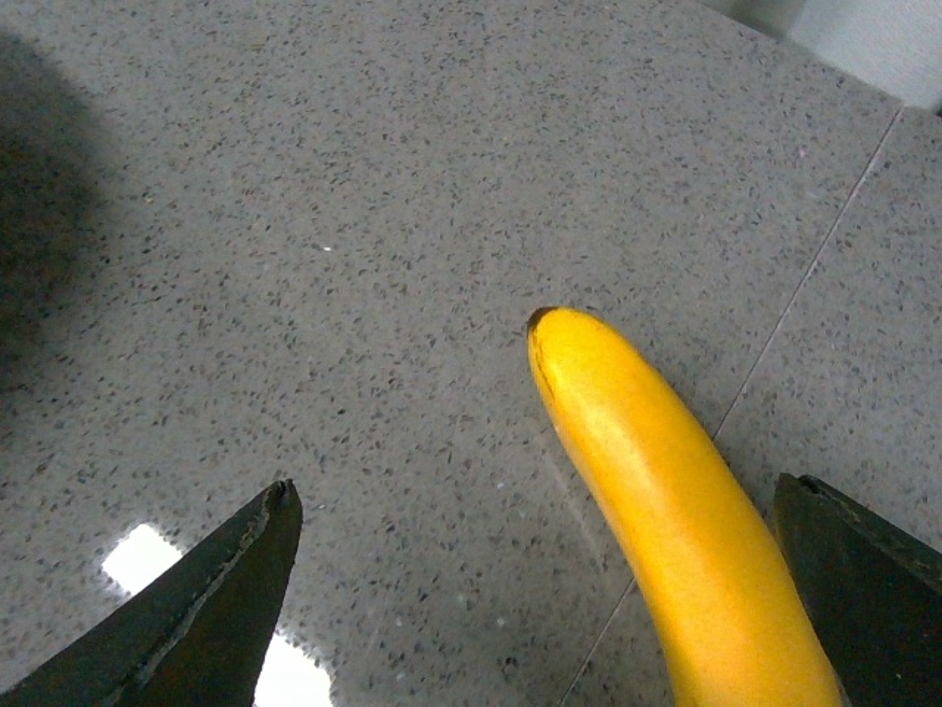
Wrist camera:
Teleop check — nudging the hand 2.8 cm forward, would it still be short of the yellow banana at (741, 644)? No.
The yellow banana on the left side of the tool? No.
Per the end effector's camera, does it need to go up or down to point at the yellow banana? down
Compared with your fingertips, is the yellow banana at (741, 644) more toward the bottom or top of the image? Bottom.
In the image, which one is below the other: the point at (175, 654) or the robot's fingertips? The point at (175, 654).
